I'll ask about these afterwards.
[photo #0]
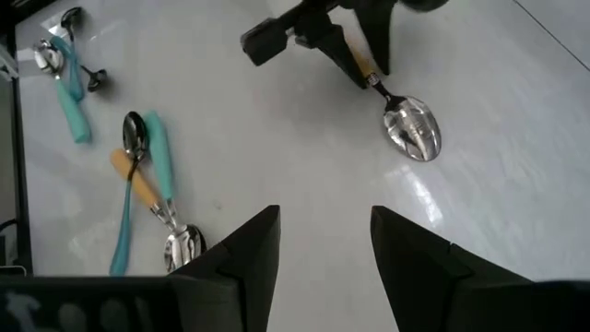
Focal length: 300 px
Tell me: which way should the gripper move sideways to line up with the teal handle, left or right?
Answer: left
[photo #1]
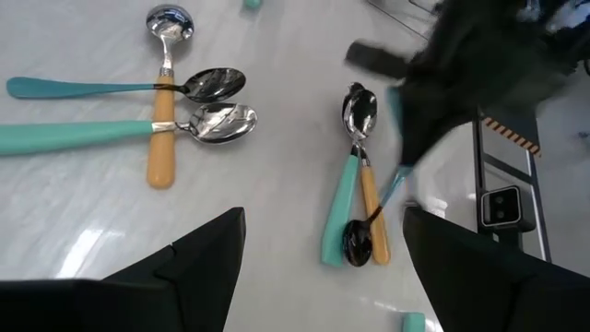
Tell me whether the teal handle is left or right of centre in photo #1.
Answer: left
